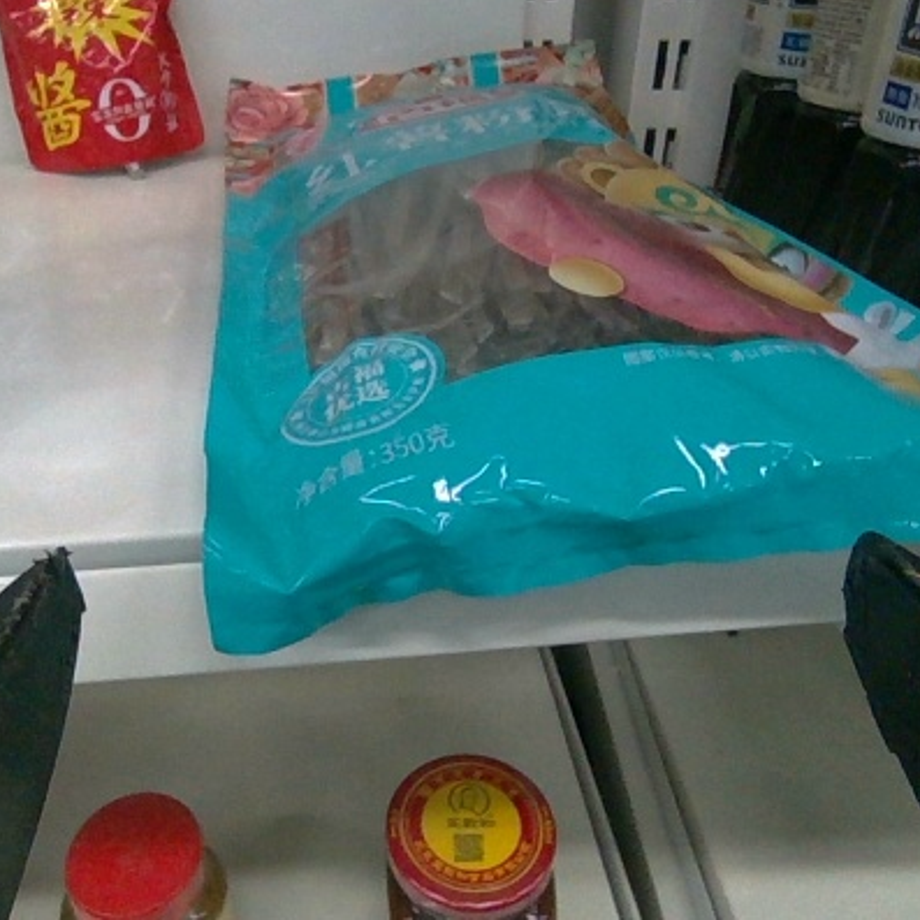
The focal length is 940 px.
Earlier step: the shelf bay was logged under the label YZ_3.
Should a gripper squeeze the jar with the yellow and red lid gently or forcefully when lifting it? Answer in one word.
Gently
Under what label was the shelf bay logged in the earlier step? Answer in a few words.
Label YZ_3
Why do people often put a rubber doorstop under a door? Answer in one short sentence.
It keeps the door from swinging shut.
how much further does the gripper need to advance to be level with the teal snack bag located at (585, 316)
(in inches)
5.4 inches
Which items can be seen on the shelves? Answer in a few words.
Two bags, two lidded jars, some bottles
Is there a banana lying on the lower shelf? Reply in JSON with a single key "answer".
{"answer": "no"}
